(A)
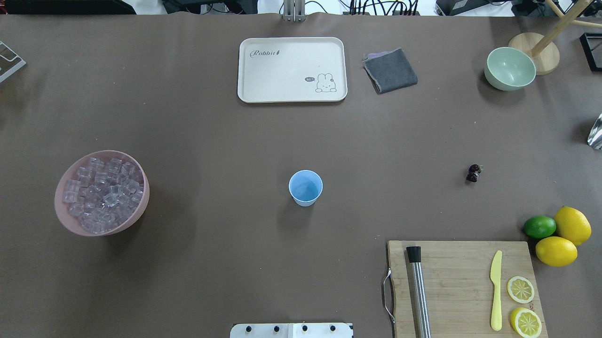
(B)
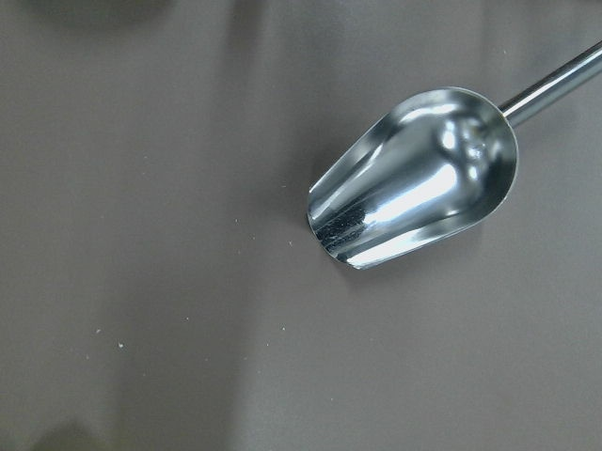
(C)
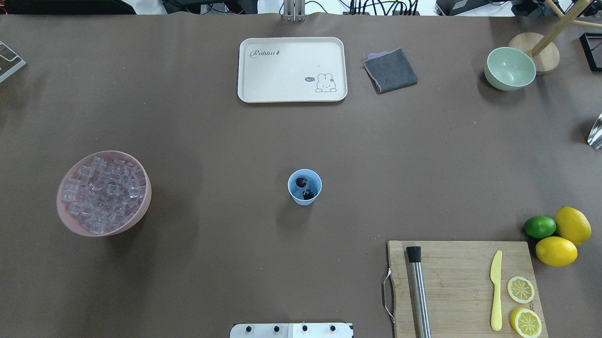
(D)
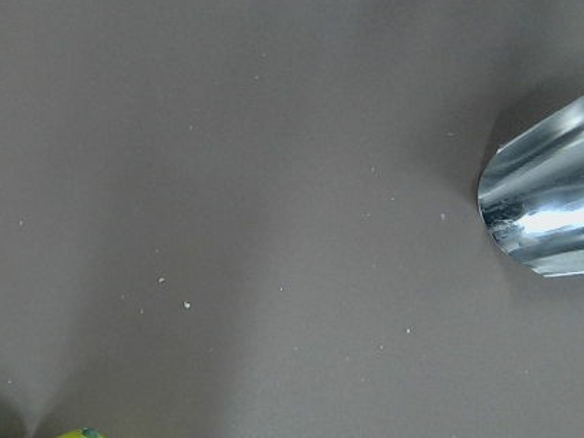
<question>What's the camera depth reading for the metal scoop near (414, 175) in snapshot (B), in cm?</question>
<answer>about 30.1 centimetres</answer>
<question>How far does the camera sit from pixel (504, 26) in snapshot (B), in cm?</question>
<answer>about 33.6 centimetres</answer>
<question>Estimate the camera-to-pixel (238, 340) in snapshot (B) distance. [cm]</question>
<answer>about 31.4 centimetres</answer>
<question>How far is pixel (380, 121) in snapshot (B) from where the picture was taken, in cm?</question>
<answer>about 29.8 centimetres</answer>
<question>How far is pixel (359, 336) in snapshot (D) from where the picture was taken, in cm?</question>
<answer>about 34.9 centimetres</answer>
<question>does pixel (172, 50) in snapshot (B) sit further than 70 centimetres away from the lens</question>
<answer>no</answer>
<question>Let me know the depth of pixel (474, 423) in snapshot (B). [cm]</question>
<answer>about 31.2 centimetres</answer>
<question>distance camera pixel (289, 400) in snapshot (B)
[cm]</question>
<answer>about 31.1 centimetres</answer>
